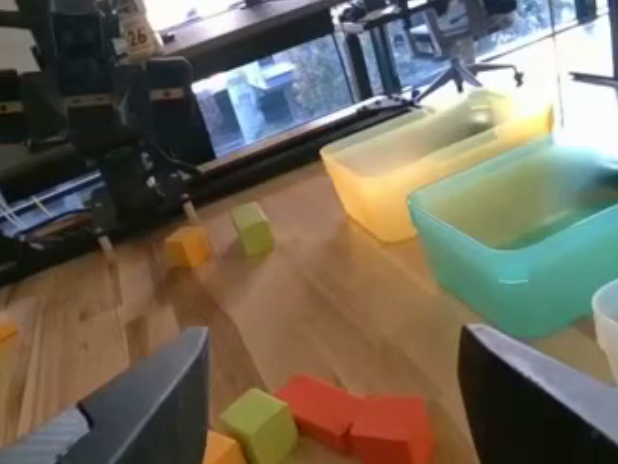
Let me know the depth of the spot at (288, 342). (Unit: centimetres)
44.1 centimetres

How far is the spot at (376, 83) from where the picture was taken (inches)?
140.9 inches

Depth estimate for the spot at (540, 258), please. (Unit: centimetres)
34.0 centimetres

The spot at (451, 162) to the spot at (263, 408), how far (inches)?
10.8 inches

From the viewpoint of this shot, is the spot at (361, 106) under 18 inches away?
no

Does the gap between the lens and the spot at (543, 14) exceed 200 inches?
no

